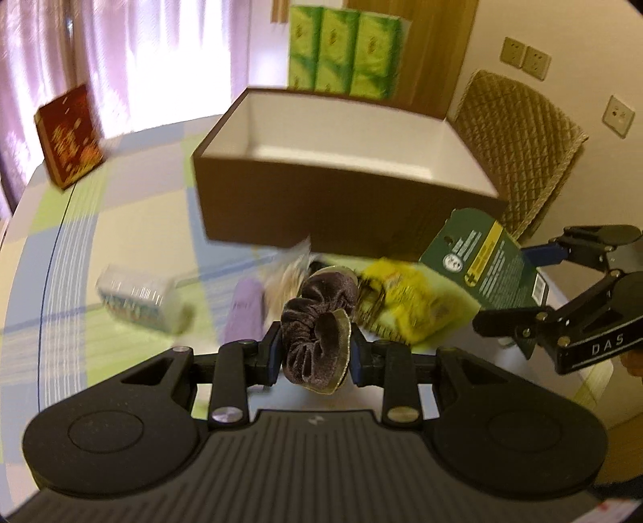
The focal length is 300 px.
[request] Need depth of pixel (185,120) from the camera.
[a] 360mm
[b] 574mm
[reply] b
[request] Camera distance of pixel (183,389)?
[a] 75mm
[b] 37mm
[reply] a
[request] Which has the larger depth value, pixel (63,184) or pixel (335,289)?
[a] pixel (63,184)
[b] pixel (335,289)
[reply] a
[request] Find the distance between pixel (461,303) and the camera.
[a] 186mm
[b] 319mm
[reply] b
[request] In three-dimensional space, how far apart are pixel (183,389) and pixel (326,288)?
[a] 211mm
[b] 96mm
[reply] b
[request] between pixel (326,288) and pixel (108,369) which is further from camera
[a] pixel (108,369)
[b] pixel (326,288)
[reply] a
